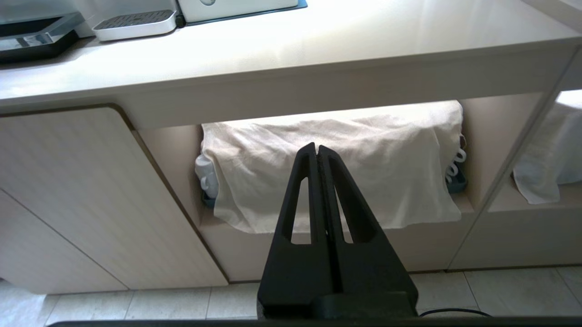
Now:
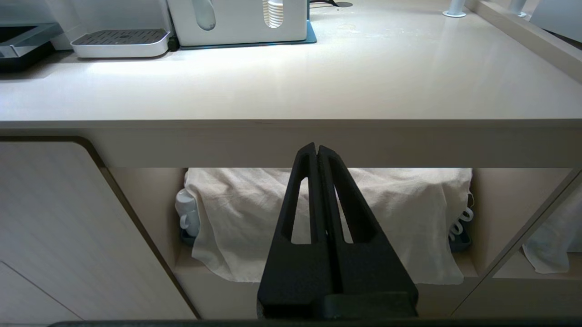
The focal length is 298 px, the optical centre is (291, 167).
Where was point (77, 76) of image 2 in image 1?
[102, 55]
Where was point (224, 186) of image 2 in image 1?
[237, 149]
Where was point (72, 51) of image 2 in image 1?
[93, 36]
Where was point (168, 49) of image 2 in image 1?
[176, 26]
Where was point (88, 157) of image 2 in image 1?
[121, 120]
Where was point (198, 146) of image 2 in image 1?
[212, 101]
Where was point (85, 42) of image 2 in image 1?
[104, 26]
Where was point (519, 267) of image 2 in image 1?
[511, 200]
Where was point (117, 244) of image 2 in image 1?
[150, 204]
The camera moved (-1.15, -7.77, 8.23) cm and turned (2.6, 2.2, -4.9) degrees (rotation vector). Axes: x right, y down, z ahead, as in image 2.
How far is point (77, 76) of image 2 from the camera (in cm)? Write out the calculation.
In image 1: (102, 55)
Lens distortion: small
Without the rotation = (102, 55) rotated by (-2.6, -2.2, 4.9) degrees = (99, 51)
Shift in y = 51 - 76 = -25 px
Pixels from centre = 51 - 167 = -116 px
Depth = (focal length * move down - pixels from centre * move ahead) / shift = (298 * (-7.77) - (-116) * 8.23) / (-25) = (-2315.46 - (-954.68)) / (-25) = -1360.78 / (-25) = 54.4 cm
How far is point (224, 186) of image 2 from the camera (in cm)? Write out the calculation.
In image 1: (237, 149)
Lens distortion: small
Without the rotation = (237, 149) rotated by (-2.6, -2.2, 4.9) degrees = (226, 157)
Shift in y = 157 - 186 = -29 px
Pixels from centre = 157 - 167 = -10 px
Depth = (focal length * move down - pixels from centre * move ahead) / shift = (298 * (-7.77) - (-10) * 8.23) / (-29) = (-2315.46 - (-82.3)) / (-29) = -2233.16 / (-29) = 77.0 cm
